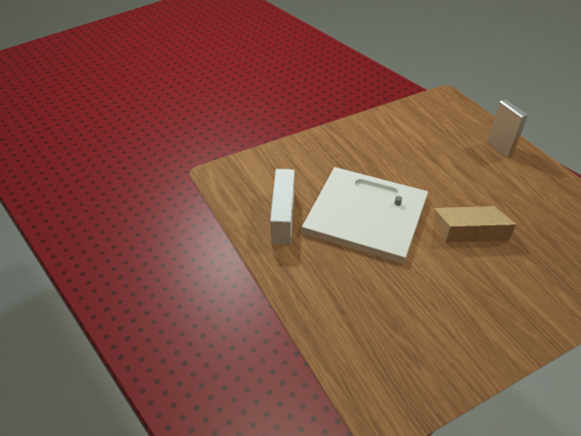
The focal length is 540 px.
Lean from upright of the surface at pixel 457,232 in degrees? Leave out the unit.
0
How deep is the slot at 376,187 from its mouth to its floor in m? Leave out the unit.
0.005
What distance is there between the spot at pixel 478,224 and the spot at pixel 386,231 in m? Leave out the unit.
0.092
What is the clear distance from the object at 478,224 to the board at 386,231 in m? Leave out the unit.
0.011
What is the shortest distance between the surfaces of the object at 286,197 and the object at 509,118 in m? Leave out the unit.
0.258
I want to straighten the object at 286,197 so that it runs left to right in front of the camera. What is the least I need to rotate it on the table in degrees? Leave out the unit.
87
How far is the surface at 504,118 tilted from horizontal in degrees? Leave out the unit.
90
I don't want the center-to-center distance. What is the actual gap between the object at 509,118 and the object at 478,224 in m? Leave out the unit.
0.091
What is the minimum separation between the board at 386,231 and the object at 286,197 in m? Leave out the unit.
0.011
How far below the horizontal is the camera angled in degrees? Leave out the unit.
45
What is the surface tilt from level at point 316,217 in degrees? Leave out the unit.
0
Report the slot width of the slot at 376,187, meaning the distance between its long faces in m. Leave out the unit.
0.015
